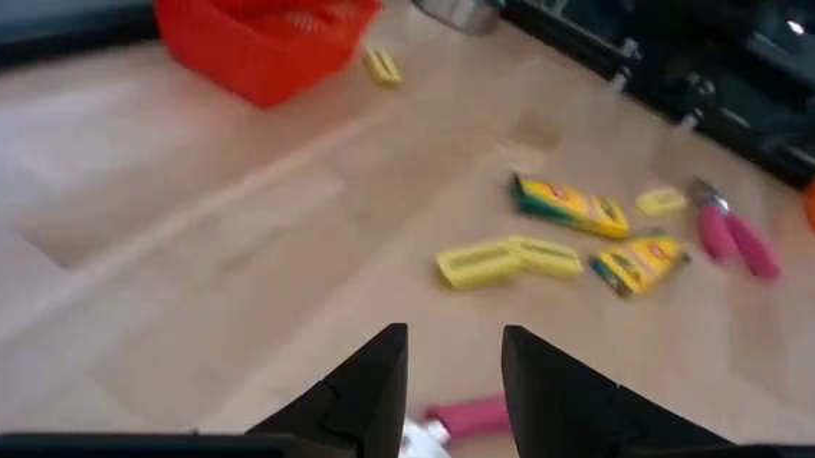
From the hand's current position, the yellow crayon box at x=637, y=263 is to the right.
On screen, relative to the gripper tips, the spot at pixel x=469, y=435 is lower.
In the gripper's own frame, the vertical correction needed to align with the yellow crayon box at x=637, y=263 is 6.4 centimeters down.
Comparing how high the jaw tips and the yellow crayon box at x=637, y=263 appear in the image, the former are lower.
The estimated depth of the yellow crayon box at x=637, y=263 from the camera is 35.0 centimeters.
